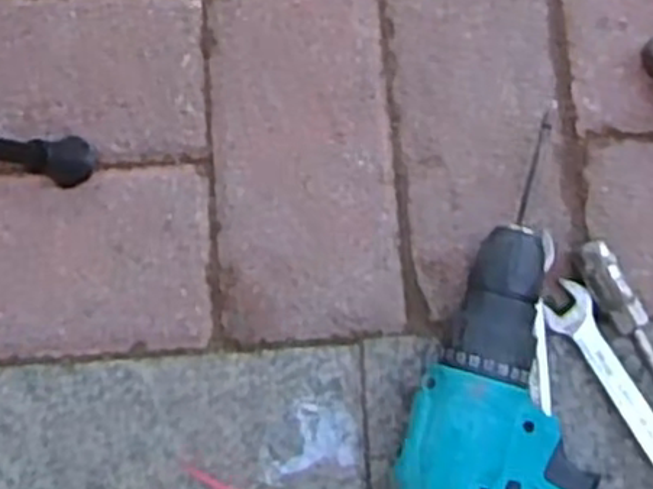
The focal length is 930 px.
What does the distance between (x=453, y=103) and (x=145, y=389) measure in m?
0.22

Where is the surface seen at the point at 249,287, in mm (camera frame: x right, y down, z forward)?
(-40, 22, 489)

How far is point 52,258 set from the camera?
48.7 centimetres

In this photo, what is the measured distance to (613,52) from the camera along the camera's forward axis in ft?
1.67

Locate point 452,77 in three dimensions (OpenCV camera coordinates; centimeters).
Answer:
(7.0, -9.2, 50.8)

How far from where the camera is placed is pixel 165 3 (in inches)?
19.95

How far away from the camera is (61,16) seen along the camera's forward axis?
19.77 inches

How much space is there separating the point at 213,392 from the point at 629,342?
213mm

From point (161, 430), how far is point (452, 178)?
19.9 cm

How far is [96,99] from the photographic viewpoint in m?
0.50

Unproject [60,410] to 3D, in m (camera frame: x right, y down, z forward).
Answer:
(-0.134, 0.083, 0.480)

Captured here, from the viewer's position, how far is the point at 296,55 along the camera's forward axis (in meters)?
0.51

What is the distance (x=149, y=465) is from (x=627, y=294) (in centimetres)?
25.4

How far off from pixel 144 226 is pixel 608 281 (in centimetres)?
24.0

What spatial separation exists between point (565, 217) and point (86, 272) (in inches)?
10.01

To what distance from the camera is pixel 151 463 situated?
18.77 inches

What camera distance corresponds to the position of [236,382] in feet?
1.59

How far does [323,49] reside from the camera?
1.670 feet
